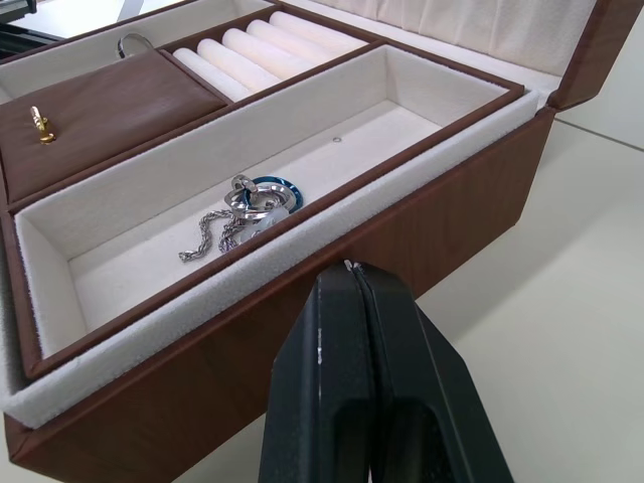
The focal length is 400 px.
**Question:** Find the distance between the tray at pixel [120, 102] and the camera.
A: 7.4 cm B: 1.8 cm C: 3.7 cm D: 15.0 cm
**Answer:** D

**Question:** Depth reading at pixel [196, 66]?
A: 17.1 cm B: 9.9 cm C: 29.7 cm
**Answer:** A

**Question:** i need the depth for pixel [403, 208]
A: 6.9 cm B: 10.2 cm
**Answer:** B

**Question:** I'd like the distance from the camera to pixel [59, 209].
A: 23.8 cm B: 11.8 cm
**Answer:** B

